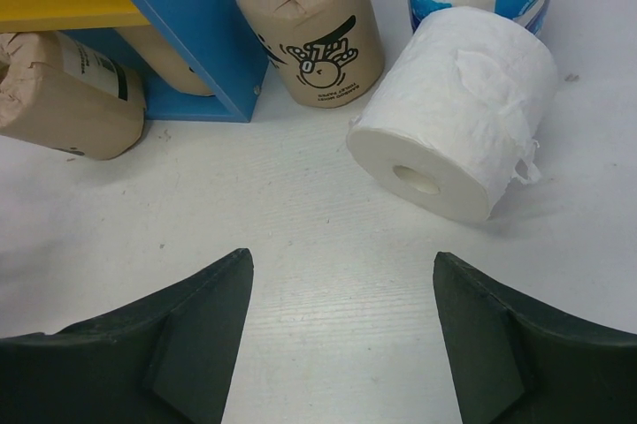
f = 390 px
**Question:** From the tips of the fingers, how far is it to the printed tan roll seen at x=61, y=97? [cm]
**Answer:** 33.0 cm

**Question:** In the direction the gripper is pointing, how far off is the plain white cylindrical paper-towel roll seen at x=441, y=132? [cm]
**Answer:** 9.0 cm

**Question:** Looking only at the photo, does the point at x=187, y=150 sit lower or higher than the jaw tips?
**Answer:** Higher

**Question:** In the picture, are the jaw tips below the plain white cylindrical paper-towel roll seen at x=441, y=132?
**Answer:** Yes

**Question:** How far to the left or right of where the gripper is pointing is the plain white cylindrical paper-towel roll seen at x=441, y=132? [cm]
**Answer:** Right: 5.5 cm

